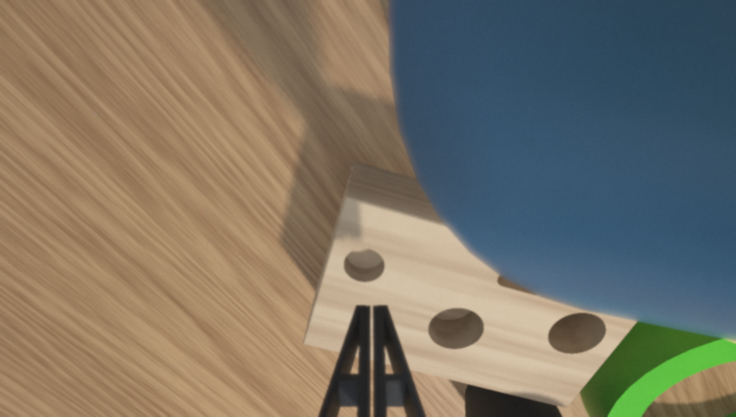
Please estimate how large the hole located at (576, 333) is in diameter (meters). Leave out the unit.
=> 0.019
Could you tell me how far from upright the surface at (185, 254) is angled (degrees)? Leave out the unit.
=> 90
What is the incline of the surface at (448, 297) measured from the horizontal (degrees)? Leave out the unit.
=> 0
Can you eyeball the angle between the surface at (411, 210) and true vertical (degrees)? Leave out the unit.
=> 1
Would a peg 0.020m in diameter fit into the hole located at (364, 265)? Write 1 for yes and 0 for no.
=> 0
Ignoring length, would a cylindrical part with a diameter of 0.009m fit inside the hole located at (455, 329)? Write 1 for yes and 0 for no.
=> 1
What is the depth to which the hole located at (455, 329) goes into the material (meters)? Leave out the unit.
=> 0.015
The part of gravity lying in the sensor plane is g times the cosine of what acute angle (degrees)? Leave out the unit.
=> 62
